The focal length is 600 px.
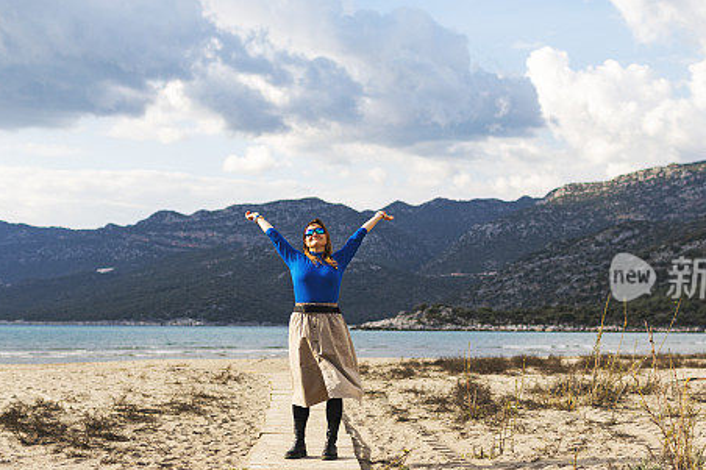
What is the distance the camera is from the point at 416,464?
23.5 feet

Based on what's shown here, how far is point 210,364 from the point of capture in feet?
84.4

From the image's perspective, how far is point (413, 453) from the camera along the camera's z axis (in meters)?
7.80

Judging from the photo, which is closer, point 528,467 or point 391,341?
point 528,467

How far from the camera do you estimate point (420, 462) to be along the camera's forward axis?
7.25 metres

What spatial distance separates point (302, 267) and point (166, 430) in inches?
194

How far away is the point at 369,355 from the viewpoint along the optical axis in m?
35.7

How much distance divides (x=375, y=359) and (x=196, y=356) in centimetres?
1117

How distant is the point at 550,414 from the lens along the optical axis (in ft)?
33.7

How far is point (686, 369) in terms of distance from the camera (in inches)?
693

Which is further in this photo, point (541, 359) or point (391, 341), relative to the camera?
point (391, 341)

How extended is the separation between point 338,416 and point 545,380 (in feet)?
34.6

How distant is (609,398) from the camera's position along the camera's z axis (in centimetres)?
1114

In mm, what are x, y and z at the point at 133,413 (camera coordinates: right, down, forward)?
(-4036, 3294, 10689)

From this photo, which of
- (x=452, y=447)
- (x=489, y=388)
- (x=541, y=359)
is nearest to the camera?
(x=452, y=447)

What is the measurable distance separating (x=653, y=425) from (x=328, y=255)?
582cm

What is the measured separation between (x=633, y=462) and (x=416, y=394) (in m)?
7.61

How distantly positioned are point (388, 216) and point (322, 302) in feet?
4.59

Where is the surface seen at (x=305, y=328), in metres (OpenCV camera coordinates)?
(-0.52, 1.02, 6.35)

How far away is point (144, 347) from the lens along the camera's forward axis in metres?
44.4

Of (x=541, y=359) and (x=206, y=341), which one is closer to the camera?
(x=541, y=359)

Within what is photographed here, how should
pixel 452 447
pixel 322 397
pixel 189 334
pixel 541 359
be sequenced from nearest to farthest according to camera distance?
pixel 322 397
pixel 452 447
pixel 541 359
pixel 189 334

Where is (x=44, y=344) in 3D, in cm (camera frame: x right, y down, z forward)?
(-2552, 915, 4825)
